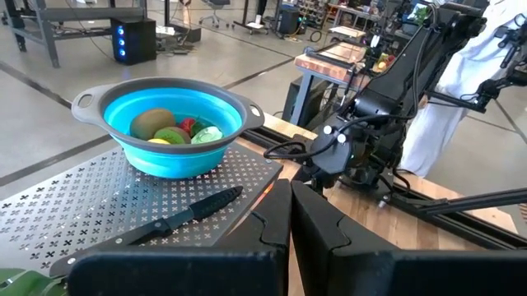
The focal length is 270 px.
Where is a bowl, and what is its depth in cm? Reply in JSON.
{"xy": [107, 106], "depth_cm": 34.9}
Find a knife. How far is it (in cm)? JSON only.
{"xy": [160, 228], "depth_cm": 28.2}
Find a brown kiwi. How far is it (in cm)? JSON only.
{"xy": [154, 119], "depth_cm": 38.7}
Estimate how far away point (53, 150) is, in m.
1.75
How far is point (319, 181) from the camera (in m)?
0.48
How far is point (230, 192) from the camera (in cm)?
35.3
